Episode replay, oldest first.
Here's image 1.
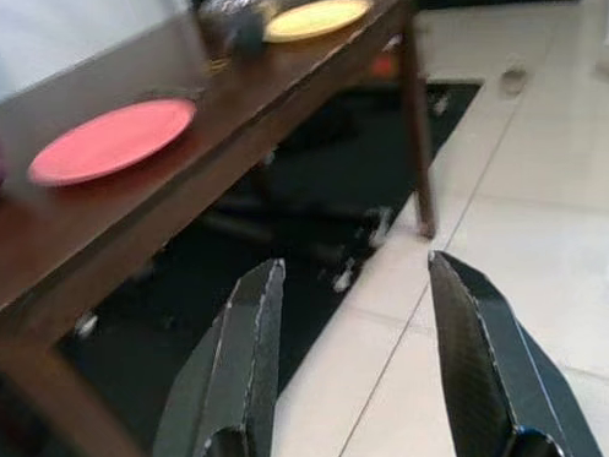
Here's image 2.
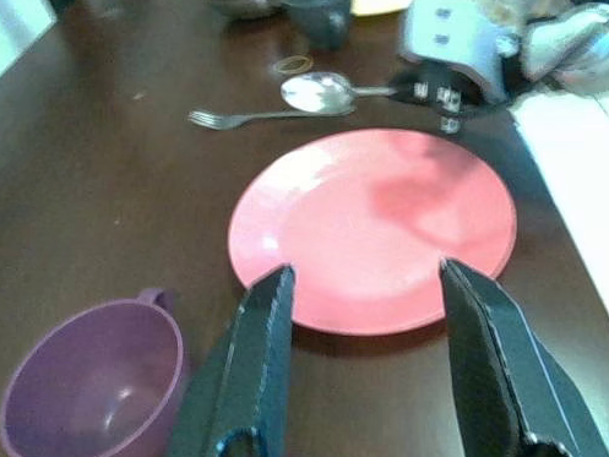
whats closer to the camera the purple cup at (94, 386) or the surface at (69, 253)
purple cup at (94, 386)
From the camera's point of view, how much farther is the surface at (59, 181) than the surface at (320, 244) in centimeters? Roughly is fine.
13
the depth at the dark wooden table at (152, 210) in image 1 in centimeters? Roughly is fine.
50
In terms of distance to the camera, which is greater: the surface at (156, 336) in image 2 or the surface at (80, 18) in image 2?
surface at (80, 18) in image 2
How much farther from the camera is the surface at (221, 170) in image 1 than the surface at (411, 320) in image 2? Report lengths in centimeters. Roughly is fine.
27
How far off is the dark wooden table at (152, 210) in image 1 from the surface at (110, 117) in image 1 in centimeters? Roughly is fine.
28
